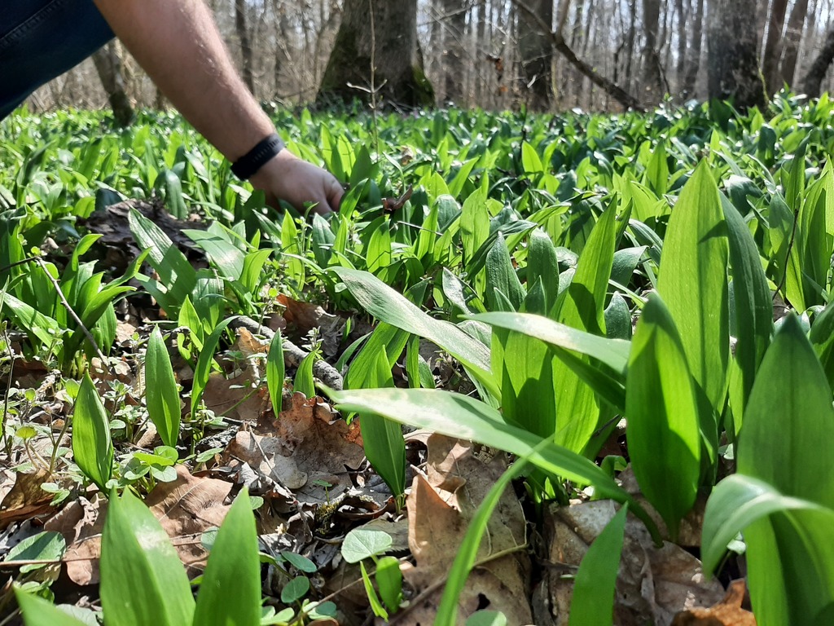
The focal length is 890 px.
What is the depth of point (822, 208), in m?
0.609
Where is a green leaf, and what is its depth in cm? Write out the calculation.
Pixel: (700, 291)
Edge pixels: (695, 171), (713, 459)
Span in the image = √((713 - 695)² + (459 - 171)²) = 289 px
Actual span ≈ 14.6 cm
Depth = focal length · actual span / span in the image = 890 · 14.6 / 289 = 45.0 cm
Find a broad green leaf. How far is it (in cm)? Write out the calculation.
Pixel: (478, 429)
Edge pixels: (327, 391), (653, 526)
Span in the image = √((653 - 327)² + (526 - 391)²) = 353 px
Actual span ≈ 16.0 cm
Depth = focal length · actual span / span in the image = 890 · 16.0 / 353 = 40.3 cm
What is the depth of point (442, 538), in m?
0.463
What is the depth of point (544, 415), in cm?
46.2
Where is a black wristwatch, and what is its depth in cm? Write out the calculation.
Pixel: (256, 157)
Edge pixels: (235, 175), (280, 138)
Span in the image = √((280 - 235)² + (175 - 138)²) = 58 px
Actual span ≈ 6.2 cm
Depth = focal length · actual span / span in the image = 890 · 6.2 / 58 = 95.1 cm
